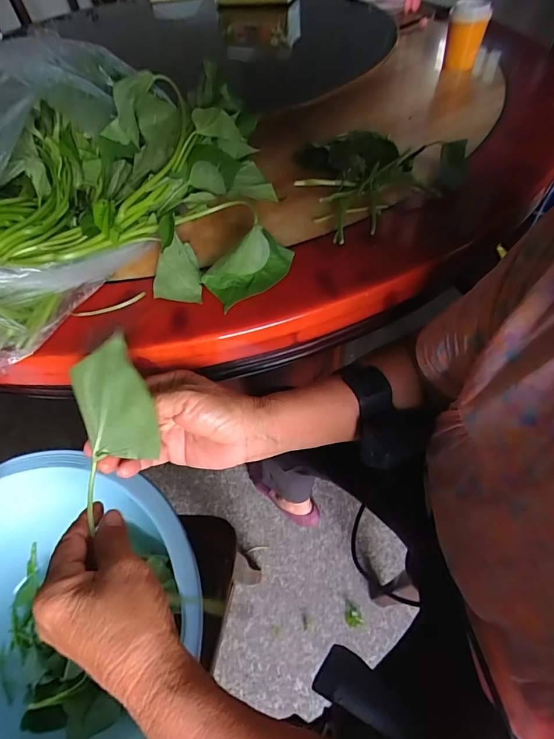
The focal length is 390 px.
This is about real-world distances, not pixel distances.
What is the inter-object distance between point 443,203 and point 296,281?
0.181 m

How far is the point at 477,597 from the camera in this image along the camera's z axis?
30.5cm

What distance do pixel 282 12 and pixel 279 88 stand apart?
0.282m

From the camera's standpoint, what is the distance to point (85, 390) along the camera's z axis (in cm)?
27.2

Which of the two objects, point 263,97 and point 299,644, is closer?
point 299,644

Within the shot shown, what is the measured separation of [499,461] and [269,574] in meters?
0.774

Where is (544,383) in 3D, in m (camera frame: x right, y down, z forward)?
(0.162, 0.009, 0.234)

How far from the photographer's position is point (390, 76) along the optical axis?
56.3cm

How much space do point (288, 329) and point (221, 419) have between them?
100 mm

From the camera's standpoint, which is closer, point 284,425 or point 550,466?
point 550,466

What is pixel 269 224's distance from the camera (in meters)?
0.408

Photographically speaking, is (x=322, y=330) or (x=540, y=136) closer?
(x=322, y=330)

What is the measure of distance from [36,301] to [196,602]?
12.10 inches

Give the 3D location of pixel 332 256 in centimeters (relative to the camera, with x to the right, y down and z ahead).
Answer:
(5.2, -10.5, 36.2)

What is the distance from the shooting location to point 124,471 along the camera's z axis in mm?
283

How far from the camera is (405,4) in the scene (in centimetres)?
73.3

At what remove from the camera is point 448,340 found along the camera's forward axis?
0.316m

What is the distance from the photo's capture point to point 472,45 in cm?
56.2

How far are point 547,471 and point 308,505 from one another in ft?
2.283

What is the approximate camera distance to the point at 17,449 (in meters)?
1.154

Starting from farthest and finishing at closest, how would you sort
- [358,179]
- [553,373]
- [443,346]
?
[358,179]
[443,346]
[553,373]

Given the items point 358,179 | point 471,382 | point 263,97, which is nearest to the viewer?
point 471,382

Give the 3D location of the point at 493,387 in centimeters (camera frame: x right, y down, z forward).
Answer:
(15.0, 1.2, 26.9)
